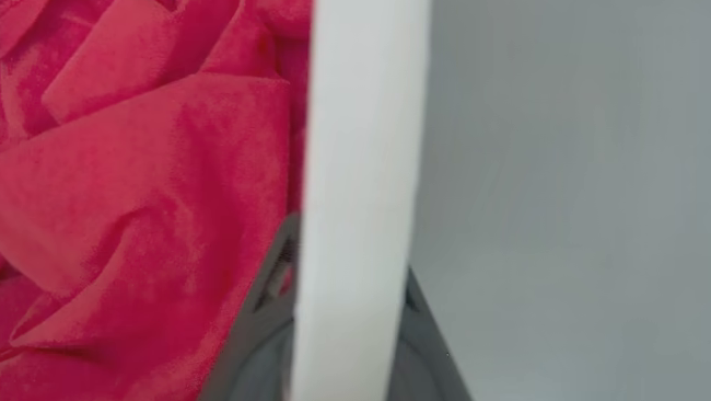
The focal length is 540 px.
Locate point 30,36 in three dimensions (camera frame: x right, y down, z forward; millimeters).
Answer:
(-106, -53, 170)

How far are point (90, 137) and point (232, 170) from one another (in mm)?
35

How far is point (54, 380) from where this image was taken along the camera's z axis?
0.529 ft

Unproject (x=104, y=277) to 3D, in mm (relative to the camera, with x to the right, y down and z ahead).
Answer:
(-65, 20, 137)

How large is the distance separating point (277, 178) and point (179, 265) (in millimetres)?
34

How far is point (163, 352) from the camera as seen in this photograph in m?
0.154

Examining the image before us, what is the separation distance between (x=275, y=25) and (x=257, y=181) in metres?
0.045

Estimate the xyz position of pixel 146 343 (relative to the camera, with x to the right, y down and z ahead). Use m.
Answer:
(-0.059, 0.040, 0.152)

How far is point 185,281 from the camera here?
0.141m

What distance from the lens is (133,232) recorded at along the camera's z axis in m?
0.134

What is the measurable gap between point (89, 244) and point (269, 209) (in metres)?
0.047

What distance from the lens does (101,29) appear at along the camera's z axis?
0.134 m

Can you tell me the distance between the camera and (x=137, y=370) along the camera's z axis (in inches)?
6.22

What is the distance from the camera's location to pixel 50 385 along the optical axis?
0.161m

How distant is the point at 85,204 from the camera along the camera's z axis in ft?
0.439

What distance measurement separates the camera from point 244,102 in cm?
14.0
